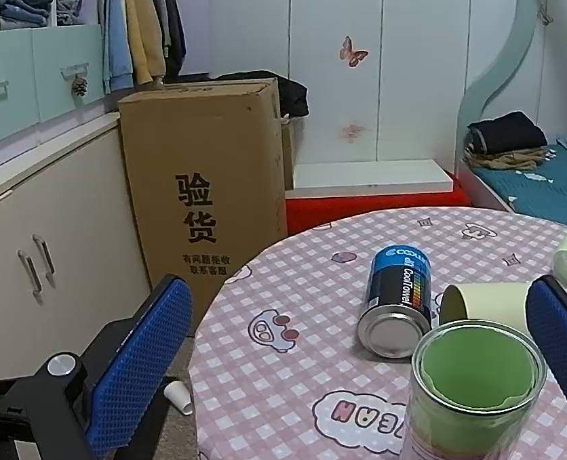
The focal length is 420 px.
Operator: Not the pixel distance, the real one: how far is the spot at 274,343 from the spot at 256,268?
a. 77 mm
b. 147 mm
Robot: b
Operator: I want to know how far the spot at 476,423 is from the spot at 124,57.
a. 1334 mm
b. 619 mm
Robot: a
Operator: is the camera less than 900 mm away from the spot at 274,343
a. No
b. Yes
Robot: b
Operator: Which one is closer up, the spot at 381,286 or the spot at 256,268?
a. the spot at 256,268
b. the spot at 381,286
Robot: b
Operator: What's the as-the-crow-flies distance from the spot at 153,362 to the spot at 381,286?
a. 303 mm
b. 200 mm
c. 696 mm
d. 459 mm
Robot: a
